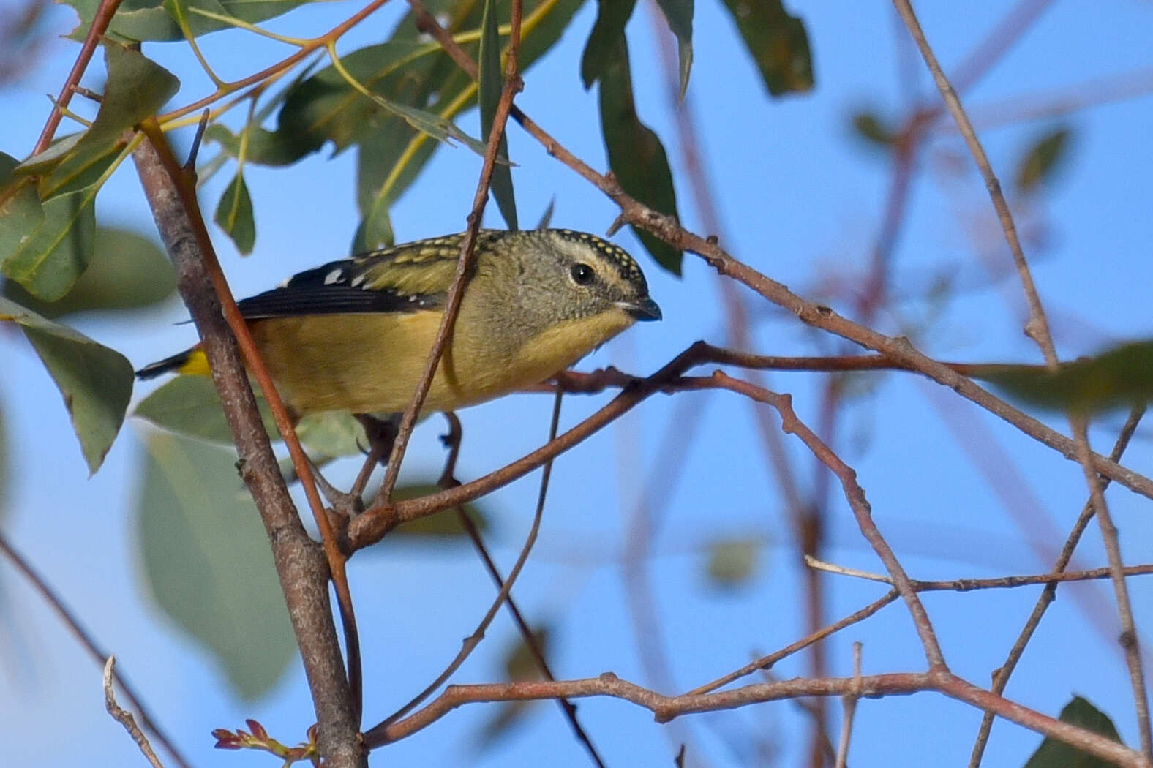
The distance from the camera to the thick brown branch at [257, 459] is 29.1 cm.
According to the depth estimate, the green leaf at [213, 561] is 34.7 cm from the camera.
